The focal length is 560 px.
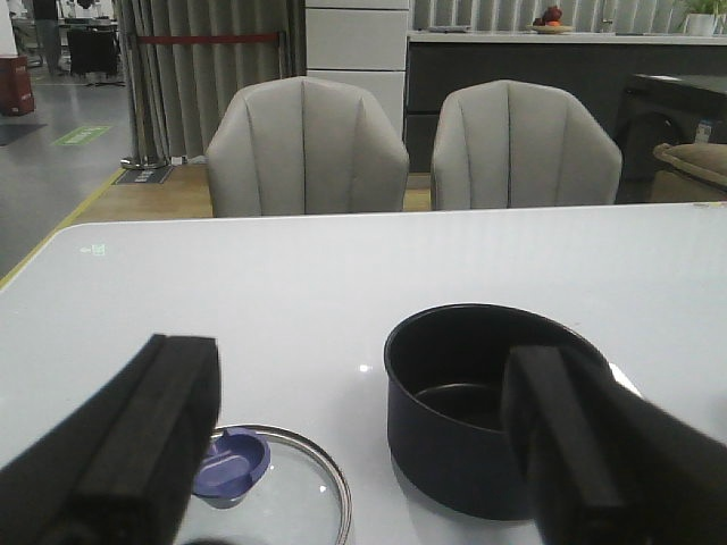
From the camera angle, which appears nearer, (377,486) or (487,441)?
(487,441)

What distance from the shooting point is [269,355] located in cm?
57.8

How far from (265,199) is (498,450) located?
43.60 inches

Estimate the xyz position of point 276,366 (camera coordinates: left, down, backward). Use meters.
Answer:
(0.088, 0.120, -0.561)

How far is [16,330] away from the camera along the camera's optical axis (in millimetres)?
608

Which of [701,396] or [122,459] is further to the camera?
[701,396]

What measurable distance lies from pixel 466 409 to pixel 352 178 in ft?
3.15

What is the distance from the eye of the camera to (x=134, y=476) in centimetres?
7.3

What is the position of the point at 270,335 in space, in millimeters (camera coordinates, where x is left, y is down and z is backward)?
(103, 97, -614)

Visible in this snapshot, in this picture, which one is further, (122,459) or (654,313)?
(654,313)

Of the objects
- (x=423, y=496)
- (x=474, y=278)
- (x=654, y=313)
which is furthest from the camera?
(x=474, y=278)

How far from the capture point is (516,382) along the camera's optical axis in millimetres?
103

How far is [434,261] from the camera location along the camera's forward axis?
0.80m

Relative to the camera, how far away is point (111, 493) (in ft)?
0.23

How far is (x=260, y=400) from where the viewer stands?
51.3 centimetres

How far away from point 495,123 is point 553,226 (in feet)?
1.89

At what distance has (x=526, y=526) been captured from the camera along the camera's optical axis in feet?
1.29

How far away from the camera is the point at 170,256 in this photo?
2.607ft

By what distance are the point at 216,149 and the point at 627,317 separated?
941mm

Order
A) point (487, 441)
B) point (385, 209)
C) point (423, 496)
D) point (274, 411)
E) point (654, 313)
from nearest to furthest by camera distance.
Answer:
point (487, 441) < point (423, 496) < point (274, 411) < point (654, 313) < point (385, 209)

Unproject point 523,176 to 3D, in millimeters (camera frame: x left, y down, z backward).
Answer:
(-416, -186, -1466)

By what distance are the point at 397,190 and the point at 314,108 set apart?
0.30m

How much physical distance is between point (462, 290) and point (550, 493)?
0.64m
